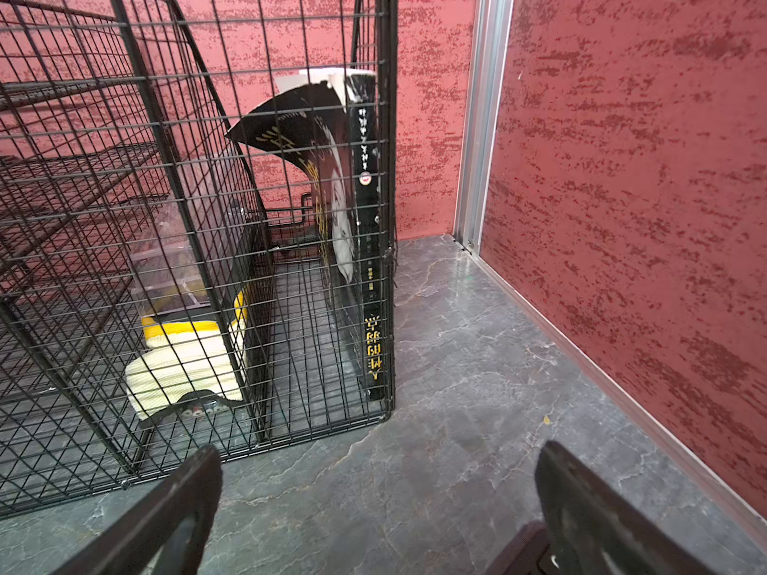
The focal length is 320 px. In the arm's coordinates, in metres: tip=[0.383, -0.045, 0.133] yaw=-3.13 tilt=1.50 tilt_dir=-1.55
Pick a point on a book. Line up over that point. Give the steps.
Book: pixel (370, 238)
Where the gripper would land: below the picture
Gap right in the picture ≈ 0.001 m
Gap up in the picture ≈ 0.114 m
Picture right, in the arm's axes = (cos(yaw), sin(yaw)) = (cos(-3.13), sin(-3.13)) = (-1.000, -0.012)
Picture up, in the arm's axes = (-sin(yaw), cos(yaw)) = (0.012, -1.000)
Move = gap right × picture right + gap up × picture up = 0.001 × (-1.000, -0.012) + 0.114 × (0.012, -1.000) = (0.000, -0.114) m
Target = tip + move = (0.383, -0.045) + (0.000, -0.114) = (0.383, -0.159) m
Distance to move = √(0.000² + (-0.114)²) = 0.114 m
Lined up already (within 0.02 m)? 0.114 ≥ 0.02, so no
